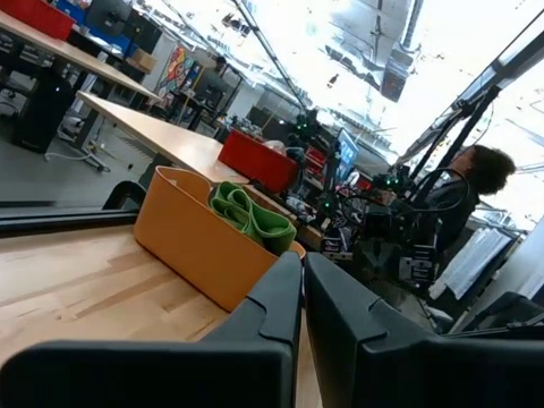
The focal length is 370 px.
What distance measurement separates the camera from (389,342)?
0.058 m

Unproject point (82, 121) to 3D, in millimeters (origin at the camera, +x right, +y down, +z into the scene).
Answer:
(-1911, -827, 3684)

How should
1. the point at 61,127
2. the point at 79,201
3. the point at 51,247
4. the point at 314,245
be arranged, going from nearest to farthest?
the point at 51,247
the point at 314,245
the point at 79,201
the point at 61,127

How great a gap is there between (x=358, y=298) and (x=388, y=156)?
5.379 metres

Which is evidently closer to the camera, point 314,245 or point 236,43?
point 314,245

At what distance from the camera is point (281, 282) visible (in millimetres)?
81

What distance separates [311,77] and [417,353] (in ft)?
18.309

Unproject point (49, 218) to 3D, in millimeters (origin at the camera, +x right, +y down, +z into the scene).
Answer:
(-294, 19, 481)

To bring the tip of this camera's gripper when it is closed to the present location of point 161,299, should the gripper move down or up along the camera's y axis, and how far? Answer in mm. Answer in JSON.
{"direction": "down", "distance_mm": 108}

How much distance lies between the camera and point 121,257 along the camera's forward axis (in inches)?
20.70

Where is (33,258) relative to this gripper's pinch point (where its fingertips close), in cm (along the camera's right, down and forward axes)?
(-28.1, 4.2, 30.3)

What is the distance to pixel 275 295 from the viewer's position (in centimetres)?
7.5

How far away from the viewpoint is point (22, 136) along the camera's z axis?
3048mm

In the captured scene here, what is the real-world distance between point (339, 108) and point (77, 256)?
16.854 ft

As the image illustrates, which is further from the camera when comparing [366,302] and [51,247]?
[51,247]

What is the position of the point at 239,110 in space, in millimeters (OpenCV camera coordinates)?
(-458, -1331, 5245)

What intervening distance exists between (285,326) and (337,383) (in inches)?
0.84

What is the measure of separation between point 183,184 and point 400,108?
496.8 cm

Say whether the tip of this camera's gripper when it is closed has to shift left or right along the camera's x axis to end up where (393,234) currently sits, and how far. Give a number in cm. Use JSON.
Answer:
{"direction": "right", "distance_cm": 19.6}

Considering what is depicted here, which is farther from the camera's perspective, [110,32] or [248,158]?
[110,32]

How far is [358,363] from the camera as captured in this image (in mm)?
61

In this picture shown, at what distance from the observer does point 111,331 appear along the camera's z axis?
1.246 feet

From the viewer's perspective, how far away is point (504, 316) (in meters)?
2.475

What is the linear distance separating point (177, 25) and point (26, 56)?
2.414 meters

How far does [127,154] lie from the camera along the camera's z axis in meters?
4.339

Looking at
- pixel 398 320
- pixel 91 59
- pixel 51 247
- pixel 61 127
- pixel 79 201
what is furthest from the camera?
pixel 61 127

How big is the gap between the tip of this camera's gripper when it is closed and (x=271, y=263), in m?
0.416
